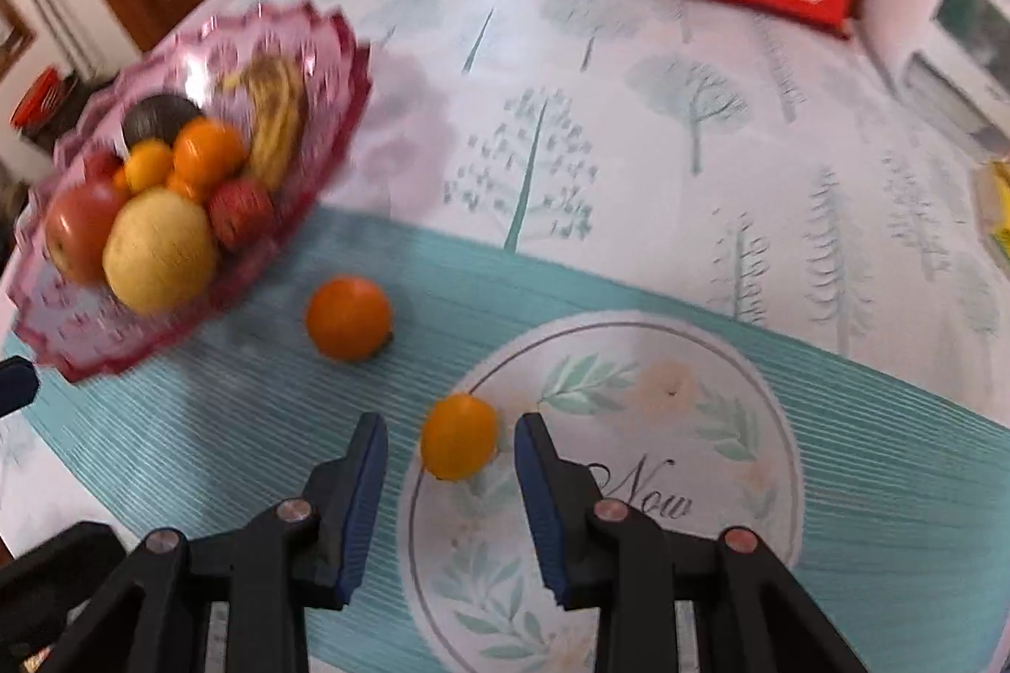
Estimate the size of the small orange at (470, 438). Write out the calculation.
True span ≈ 3.2 cm
Edges: (420, 432), (498, 442)
Span in pixels = sqrt((498 - 420)^2 + (442 - 432)^2) = 79 px
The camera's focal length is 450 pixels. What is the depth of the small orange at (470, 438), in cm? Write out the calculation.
Depth = focal length * true span / span in pixels = 450 * 3.2 / 79 = 18.2 cm
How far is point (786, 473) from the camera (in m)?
0.17
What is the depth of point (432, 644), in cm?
16.1
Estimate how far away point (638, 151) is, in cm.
24.4
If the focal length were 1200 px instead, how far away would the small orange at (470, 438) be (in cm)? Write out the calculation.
Depth = focal length * true span / span in pixels = 1200 * 3.2 / 79 = 48.6 cm
